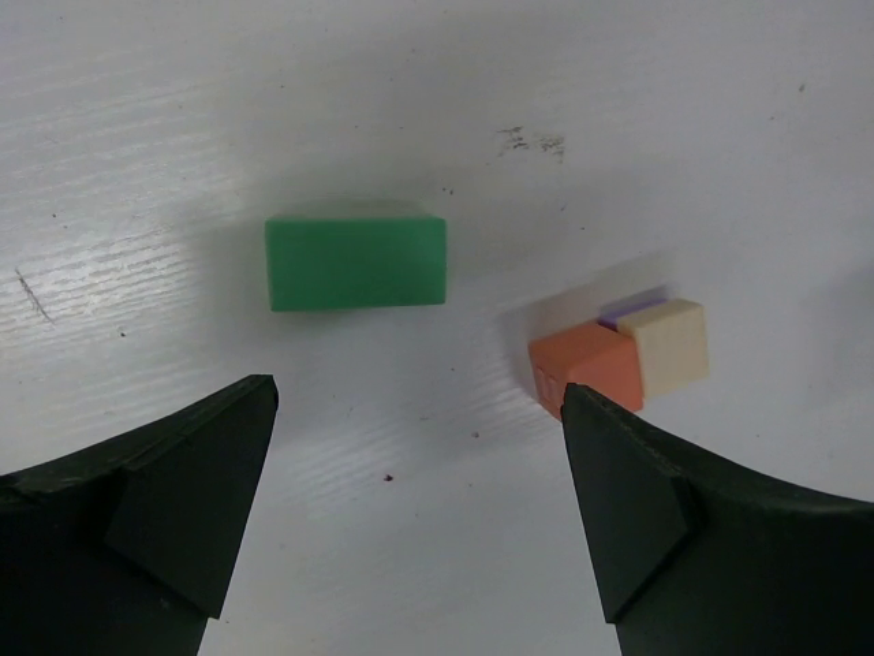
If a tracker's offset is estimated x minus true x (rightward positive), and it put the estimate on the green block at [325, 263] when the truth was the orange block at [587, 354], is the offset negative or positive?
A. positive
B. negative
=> B
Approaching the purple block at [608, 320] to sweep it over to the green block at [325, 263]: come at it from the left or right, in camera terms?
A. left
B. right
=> B
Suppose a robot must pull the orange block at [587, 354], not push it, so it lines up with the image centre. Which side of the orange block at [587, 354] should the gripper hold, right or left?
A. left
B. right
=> A
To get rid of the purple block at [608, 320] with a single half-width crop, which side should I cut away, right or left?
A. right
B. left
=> A
